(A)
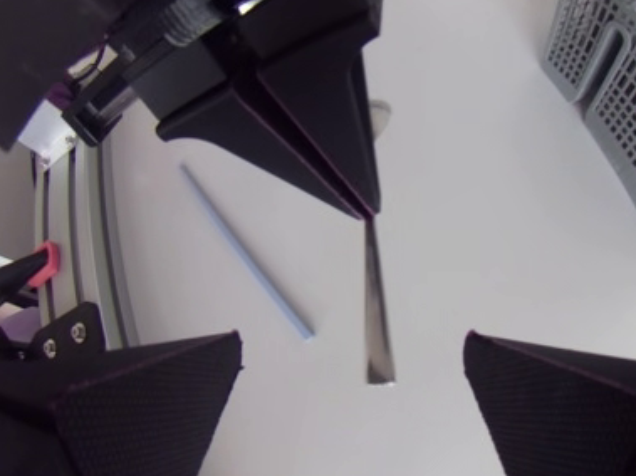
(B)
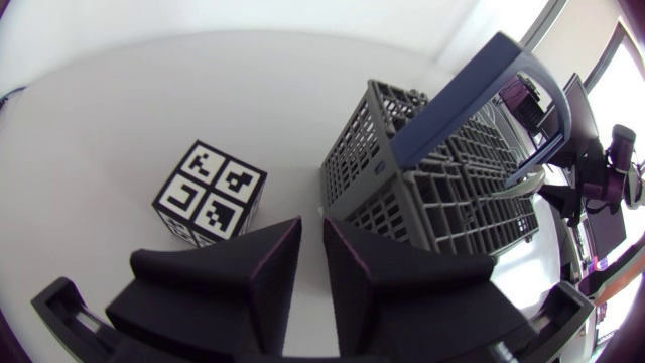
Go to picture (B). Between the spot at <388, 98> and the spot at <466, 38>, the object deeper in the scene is the spot at <466, 38>.
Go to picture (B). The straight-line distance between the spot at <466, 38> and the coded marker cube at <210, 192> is 113.7 cm.
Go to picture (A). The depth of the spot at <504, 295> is 21.1 cm.
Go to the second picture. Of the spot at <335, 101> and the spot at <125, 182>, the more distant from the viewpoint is the spot at <335, 101>.
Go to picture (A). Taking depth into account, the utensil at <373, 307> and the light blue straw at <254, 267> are 13.8 cm apart.
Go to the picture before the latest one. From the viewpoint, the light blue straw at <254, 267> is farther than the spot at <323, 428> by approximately 3.9 cm.
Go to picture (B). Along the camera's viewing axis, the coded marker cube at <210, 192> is 13.6 cm out.
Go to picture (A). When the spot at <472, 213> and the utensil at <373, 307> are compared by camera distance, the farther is the spot at <472, 213>.
